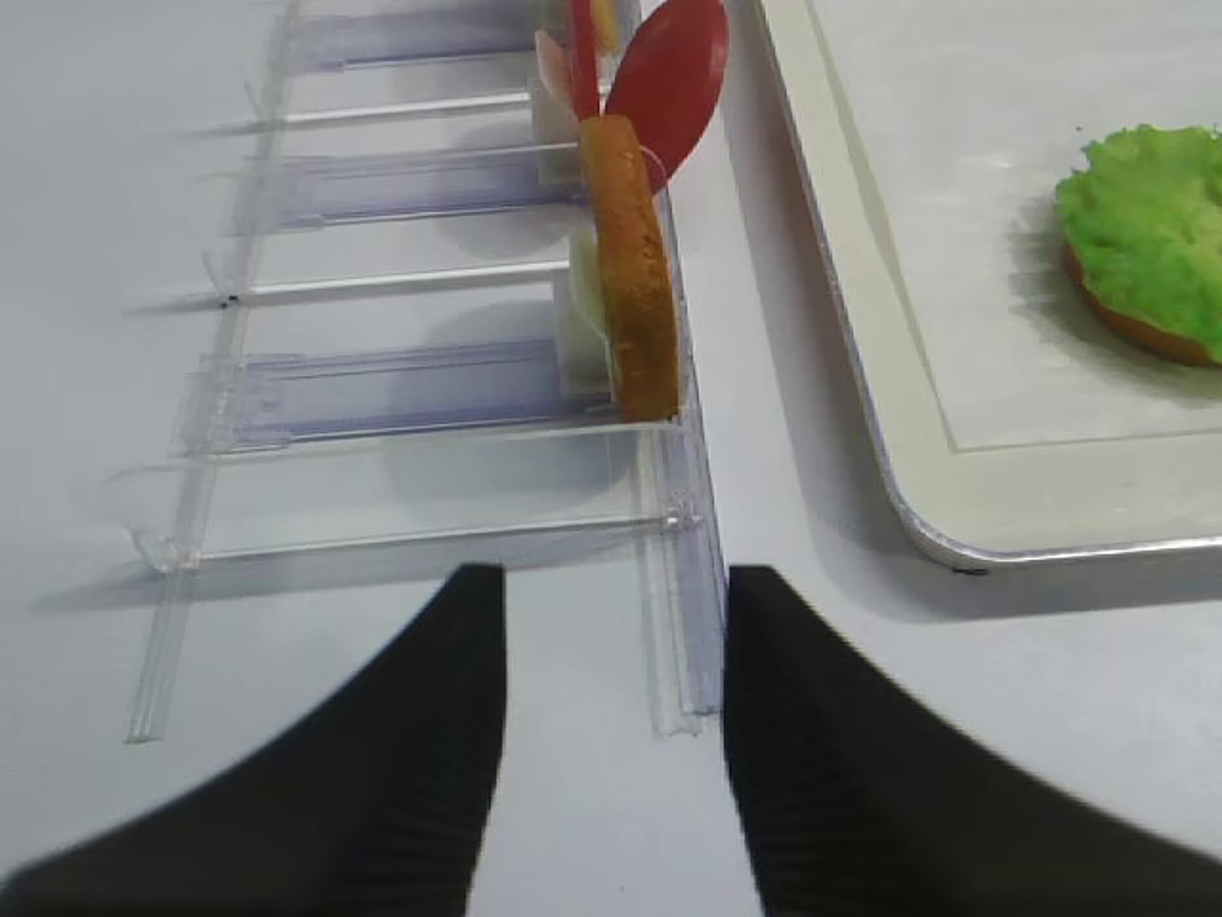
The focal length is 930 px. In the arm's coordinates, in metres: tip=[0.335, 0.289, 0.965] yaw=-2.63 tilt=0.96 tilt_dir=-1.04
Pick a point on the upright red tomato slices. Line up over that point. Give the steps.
Upright red tomato slices: at (669, 83)
Spot straight below the gripper: (636, 848)
Error right in the picture ≈ 0.020 m
Error up in the picture ≈ 0.258 m
Picture right, in the arm's axes = (cos(yaw), sin(yaw)) = (cos(-2.63), sin(-2.63)) = (-0.872, -0.490)
Picture up, in the arm's axes = (-sin(yaw), cos(yaw)) = (0.490, -0.872)
Move = error right * picture right + error up * picture up = 0.020 * (-0.872, -0.490) + 0.258 * (0.490, -0.872) = (0.109, -0.235) m
New position = tip + move = (0.335, 0.289) + (0.109, -0.235) = (0.444, 0.054) m
Distance to move = sqrt(0.109^2 + (-0.235)^2) = 0.259 m
Lined up before moving (within 0.02 m)? 0.259 >= 0.02, so no
